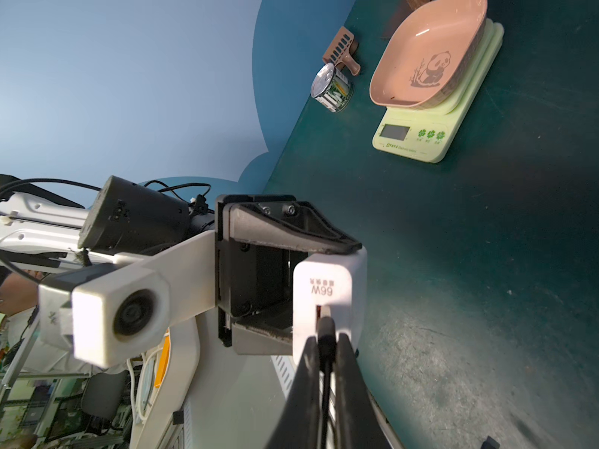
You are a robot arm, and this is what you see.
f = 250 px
(1) Which sits in front relative to the camera, the spot at x=485, y=126 or the spot at x=189, y=348?
Solution: spot at x=485, y=126
(2) Is the spot at x=345, y=126 less than 28 cm out from the lens? True or false?
Solution: False.
(3) Checking: how far is the spot at x=459, y=110 from my camera right now in cm? Number only.
Solution: 29.9
(4) What's the range from the camera to the spot at x=461, y=176 in cm? Number only.
Solution: 29.2
(5) the spot at x=464, y=176 vs the spot at x=154, y=292, which is further away
Solution: spot at x=464, y=176
